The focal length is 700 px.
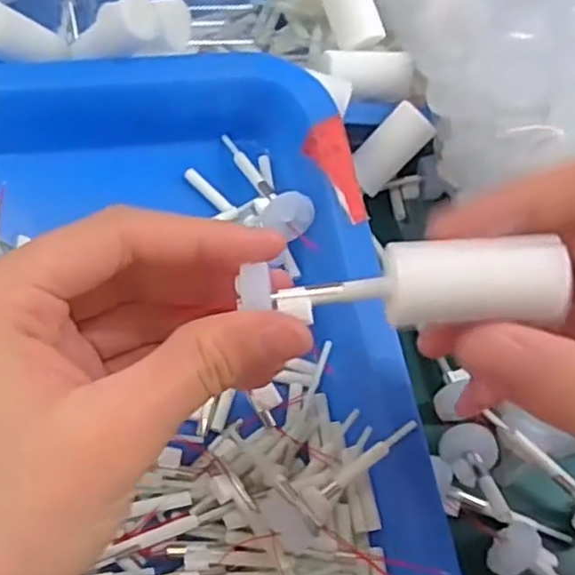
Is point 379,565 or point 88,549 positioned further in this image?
point 379,565

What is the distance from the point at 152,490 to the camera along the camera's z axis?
0.793 feet

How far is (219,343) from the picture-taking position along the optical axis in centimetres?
16.9

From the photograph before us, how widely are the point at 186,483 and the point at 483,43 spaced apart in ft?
0.716

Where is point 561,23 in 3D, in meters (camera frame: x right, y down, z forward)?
(0.104, -0.101, 0.307)

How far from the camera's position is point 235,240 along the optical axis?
0.588ft

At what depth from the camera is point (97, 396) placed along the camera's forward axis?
0.155m

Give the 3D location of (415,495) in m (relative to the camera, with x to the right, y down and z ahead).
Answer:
(0.043, 0.071, 0.243)

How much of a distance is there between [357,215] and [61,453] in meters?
0.172

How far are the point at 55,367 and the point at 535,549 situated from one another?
191 mm

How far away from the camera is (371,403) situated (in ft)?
0.854

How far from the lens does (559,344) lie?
17.1cm

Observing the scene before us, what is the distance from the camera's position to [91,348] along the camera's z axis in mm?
192

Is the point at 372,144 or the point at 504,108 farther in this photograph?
the point at 372,144

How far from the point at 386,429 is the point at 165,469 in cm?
8.0

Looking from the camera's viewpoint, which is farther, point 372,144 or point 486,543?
point 372,144

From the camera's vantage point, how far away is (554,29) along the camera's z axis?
0.307m

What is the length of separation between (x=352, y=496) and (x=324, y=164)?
13.1cm

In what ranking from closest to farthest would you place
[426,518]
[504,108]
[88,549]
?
[88,549] → [426,518] → [504,108]

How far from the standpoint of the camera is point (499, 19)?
0.322 metres

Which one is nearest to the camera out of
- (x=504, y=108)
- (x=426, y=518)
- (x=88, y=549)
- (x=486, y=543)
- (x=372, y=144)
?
(x=88, y=549)

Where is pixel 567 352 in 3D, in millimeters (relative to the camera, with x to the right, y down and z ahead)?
(63, 16, 171)

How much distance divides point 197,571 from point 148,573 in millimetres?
19
